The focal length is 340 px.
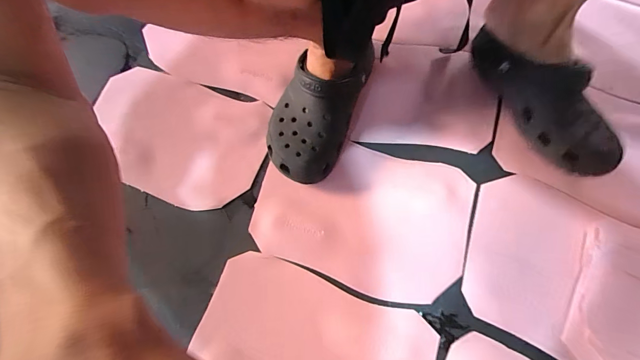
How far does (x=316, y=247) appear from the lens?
16.48 inches

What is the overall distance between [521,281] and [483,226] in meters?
0.072

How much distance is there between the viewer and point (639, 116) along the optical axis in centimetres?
46.9

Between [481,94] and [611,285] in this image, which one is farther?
[481,94]

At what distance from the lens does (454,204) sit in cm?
42.3

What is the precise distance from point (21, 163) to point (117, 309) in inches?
4.83

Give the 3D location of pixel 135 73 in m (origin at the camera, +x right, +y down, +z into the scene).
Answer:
(-0.272, -0.157, 0.499)

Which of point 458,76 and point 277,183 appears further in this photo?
point 458,76

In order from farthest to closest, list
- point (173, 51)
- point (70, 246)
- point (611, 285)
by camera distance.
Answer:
point (173, 51) → point (611, 285) → point (70, 246)

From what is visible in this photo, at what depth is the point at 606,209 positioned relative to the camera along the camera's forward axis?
42.5cm

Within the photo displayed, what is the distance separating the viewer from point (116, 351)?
0.367 feet

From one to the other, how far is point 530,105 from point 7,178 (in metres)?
0.491

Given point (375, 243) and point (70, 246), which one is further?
point (375, 243)

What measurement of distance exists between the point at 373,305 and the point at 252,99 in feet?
1.095

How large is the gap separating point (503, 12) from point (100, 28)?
587 millimetres

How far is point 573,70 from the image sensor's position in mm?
401

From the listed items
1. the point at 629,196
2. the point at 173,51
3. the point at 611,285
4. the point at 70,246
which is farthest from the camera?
the point at 173,51

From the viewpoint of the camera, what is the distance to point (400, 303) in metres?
0.395

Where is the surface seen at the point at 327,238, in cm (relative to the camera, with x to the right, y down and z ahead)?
(1.0, 7.3, 42.2)

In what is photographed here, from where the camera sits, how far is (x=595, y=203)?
0.428 m

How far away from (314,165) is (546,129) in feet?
0.907

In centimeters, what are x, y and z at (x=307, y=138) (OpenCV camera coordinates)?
(-1.5, -5.3, 43.4)

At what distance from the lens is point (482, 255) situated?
0.403 m
